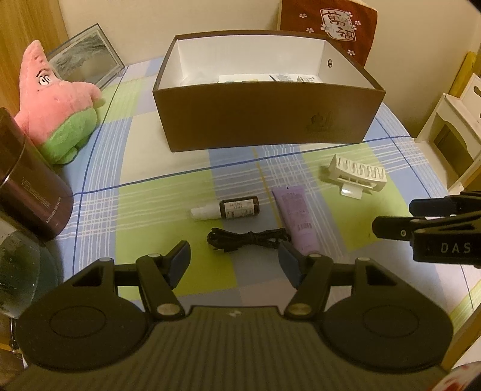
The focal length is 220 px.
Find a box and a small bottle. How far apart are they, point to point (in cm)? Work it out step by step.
Box: at (224, 90), depth ≈ 25.9 cm
Small bottle: at (244, 207), depth ≈ 27.1 cm
Offset in the image plane ≈ 14.7 cm
Depth offset = 27.1 - 25.9 = 1.2 cm
Distance = sqrt(offset in the image plane^2 + depth offset^2) = sqrt(14.7^2 + 1.2^2) = 14.7 cm
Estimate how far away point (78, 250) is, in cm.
25.6
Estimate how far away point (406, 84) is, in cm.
80.2
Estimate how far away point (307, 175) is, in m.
0.325
